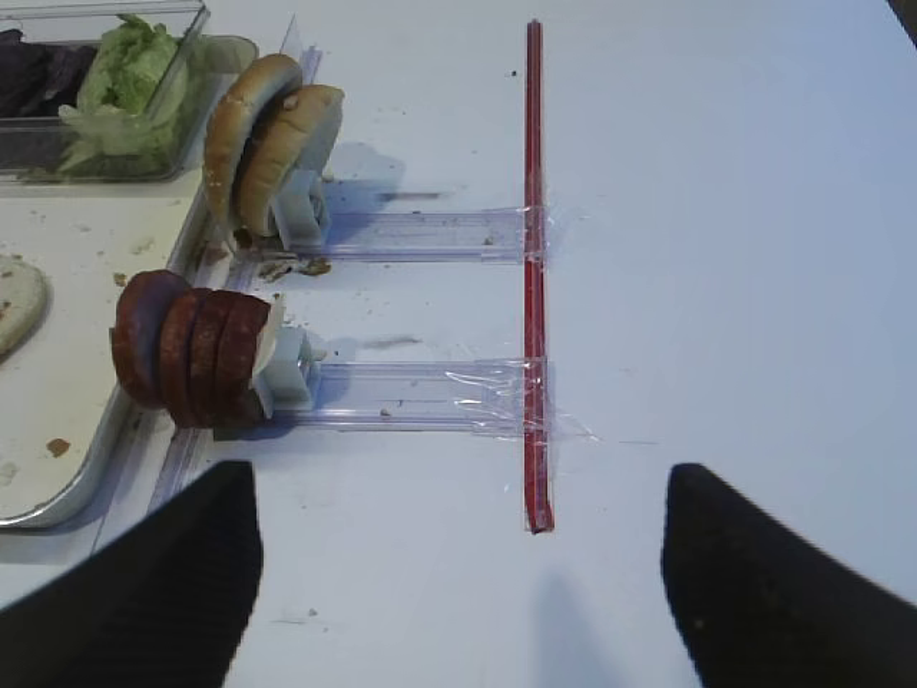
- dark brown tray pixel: Dark brown tray not visible
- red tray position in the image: Can't see any red tray
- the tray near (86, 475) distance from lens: 303 millimeters
